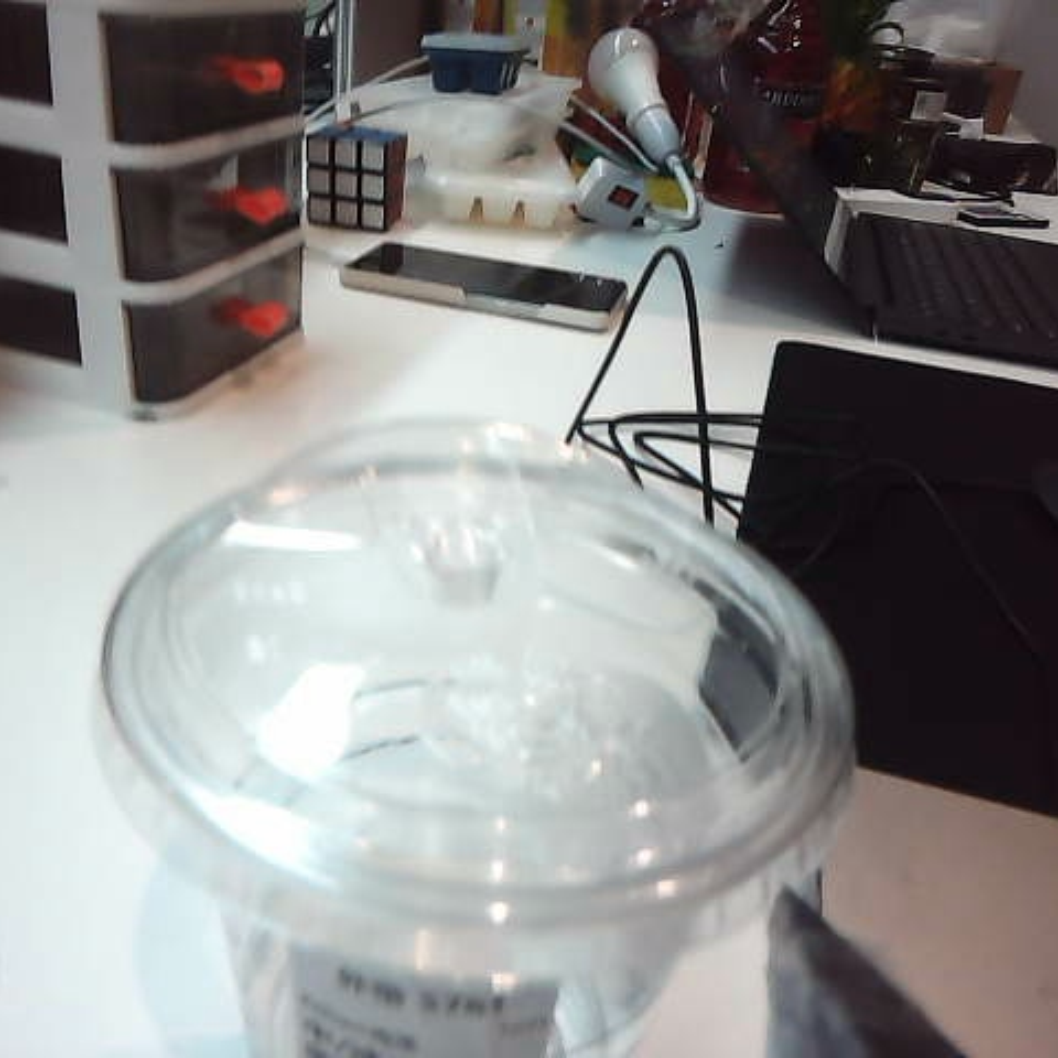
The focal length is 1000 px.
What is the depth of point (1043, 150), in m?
1.094
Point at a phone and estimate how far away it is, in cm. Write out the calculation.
Pixel: (574, 298)
Endpoints: (353, 262), (620, 307)
Size in pixels = √((620 - 353)² + (307 - 262)²) = 271 px
True size ≈ 16.2 cm
Distance from the camera = focal length · true size / size in pixels = 1000 · 16.2 / 271 = 59.8 cm
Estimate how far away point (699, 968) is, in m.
0.211
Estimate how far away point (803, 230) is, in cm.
57.4
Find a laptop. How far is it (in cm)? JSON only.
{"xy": [931, 285], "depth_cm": 65.3}
